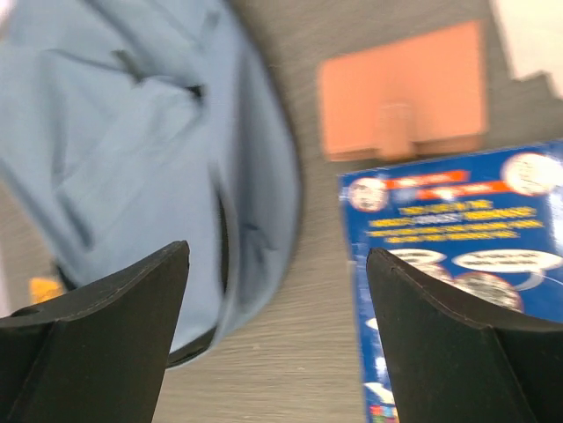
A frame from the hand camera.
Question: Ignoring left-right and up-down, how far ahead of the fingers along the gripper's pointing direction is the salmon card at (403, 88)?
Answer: 12.5 centimetres.

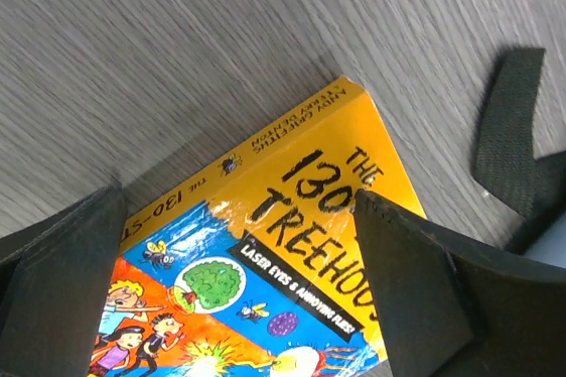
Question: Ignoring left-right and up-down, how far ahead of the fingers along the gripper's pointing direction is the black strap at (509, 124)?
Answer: 3.4 centimetres.

